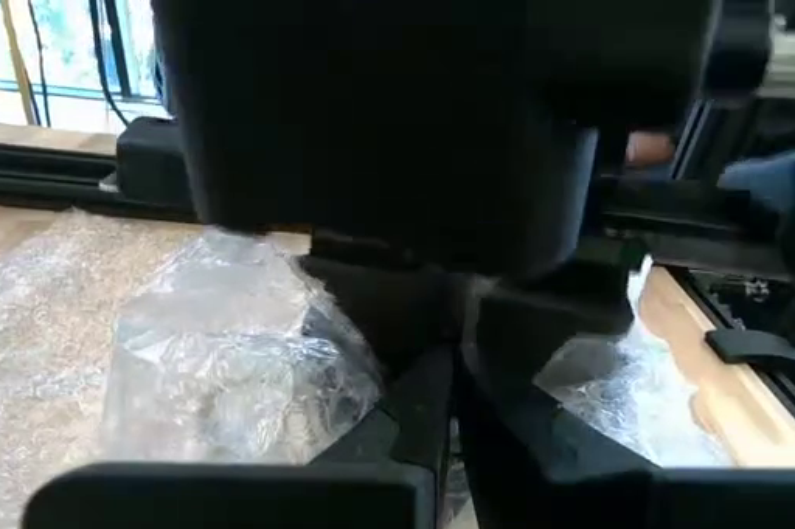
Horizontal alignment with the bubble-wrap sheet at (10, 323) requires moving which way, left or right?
Left
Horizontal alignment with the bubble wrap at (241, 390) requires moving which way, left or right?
Left
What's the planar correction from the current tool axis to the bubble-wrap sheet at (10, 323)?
Left by 22.2 cm, down by 5.4 cm
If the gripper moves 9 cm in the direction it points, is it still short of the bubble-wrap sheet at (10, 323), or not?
Yep
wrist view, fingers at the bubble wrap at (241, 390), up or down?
Down
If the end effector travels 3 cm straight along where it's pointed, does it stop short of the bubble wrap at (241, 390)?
Nope
